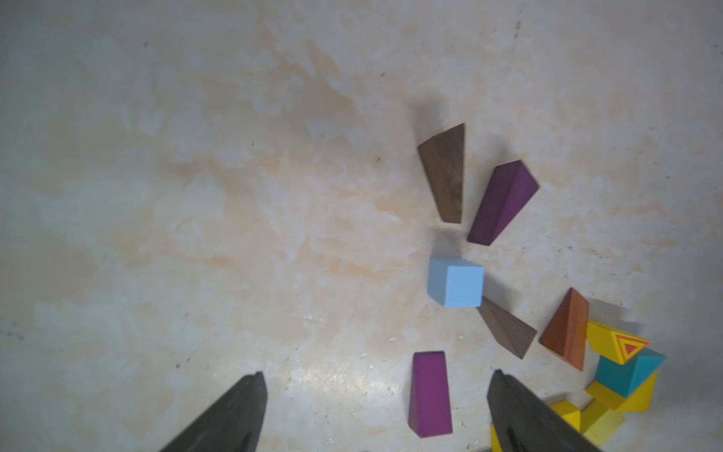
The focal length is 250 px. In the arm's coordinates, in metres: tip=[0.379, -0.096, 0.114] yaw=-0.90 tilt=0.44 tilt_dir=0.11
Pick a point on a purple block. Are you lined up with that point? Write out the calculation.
Purple block: at (430, 411)
Going straight down, the gripper lands at: (338, 295)
Gap right in the picture ≈ 0.072 m
Gap up in the picture ≈ -0.091 m
Picture right, in the arm's axes = (cos(yaw), sin(yaw)) = (cos(-0.90), sin(-0.90)) = (0.622, -0.783)
Picture up, in the arm's axes = (-sin(yaw), cos(yaw)) = (0.783, 0.622)
Move = gap right * picture right + gap up * picture up = 0.072 * (0.622, -0.783) + (-0.091) * (0.783, 0.622) = (-0.026, -0.113) m
Target = tip + move = (0.379, -0.096) + (-0.026, -0.113) = (0.353, -0.209) m
Distance to move = sqrt((-0.026)^2 + (-0.113)^2) = 0.116 m
Lined up (within 0.02 m)? 0.116 >= 0.02, so no
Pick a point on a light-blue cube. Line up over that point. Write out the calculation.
Light-blue cube: at (455, 283)
Going straight down, the gripper lands at: (338, 295)
Gap right in the picture ≈ 0.082 m
Gap up in the picture ≈ 0.012 m
Picture right, in the arm's axes = (cos(yaw), sin(yaw)) = (cos(-0.90), sin(-0.90)) = (0.622, -0.783)
Picture up, in the arm's axes = (-sin(yaw), cos(yaw)) = (0.783, 0.622)
Move = gap right * picture right + gap up * picture up = 0.082 * (0.622, -0.783) + 0.012 * (0.783, 0.622) = (0.060, -0.057) m
Target = tip + move = (0.379, -0.096) + (0.060, -0.057) = (0.439, -0.153) m
Distance to move = sqrt(0.060^2 + (-0.057)^2) = 0.083 m
Already lined up (within 0.02 m)? 0.083 >= 0.02, so no
